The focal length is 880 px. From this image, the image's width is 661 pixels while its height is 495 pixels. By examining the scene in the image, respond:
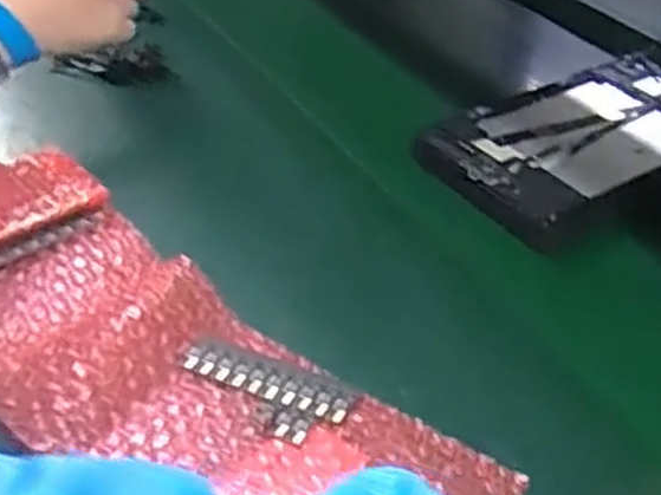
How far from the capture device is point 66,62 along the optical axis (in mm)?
781

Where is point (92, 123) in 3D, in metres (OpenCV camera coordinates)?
(-0.181, -0.102, 0.788)

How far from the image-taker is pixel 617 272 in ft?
1.670

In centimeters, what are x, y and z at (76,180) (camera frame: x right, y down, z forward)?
(-15.1, -4.3, 61.7)

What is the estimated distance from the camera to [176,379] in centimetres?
49.2

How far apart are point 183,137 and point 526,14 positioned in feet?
1.140

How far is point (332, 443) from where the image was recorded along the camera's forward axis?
0.445 meters

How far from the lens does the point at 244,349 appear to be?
50.2cm

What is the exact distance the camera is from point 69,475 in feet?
1.087

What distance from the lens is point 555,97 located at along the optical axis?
65.0 cm

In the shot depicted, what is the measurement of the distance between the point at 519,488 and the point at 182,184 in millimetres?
443

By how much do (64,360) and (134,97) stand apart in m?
0.334

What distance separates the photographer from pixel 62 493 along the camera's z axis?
32.5 centimetres

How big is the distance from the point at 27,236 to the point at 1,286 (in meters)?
0.037

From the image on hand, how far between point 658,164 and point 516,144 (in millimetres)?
100

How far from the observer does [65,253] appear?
1.905ft

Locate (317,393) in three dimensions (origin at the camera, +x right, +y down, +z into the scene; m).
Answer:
(-0.003, 0.074, 0.464)
